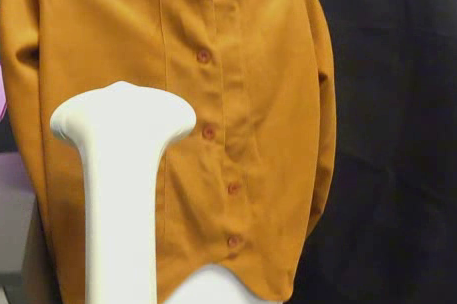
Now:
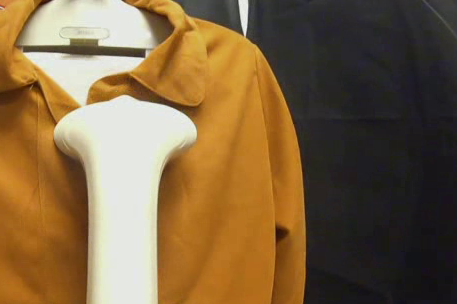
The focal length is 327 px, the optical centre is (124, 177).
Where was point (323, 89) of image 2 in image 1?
[326, 2]
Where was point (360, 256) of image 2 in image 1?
[362, 136]
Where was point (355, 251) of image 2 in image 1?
[357, 132]
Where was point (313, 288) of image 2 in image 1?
hidden
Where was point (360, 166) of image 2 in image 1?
[359, 64]
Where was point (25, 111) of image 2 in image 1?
out of view
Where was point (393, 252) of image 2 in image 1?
[390, 133]
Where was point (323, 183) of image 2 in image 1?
hidden
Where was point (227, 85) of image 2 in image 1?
out of view
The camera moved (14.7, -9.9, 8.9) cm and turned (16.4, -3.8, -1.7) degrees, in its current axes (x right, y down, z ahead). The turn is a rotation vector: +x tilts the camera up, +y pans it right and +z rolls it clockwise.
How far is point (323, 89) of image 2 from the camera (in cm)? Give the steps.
Same point in image 1: (326, 2)
Lens distortion: too large to triangulate
Depth by eye ≈ 66.7 cm
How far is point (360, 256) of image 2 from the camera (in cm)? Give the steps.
Same point in image 1: (362, 136)
Lens distortion: too large to triangulate
Depth by eye ≈ 51.4 cm
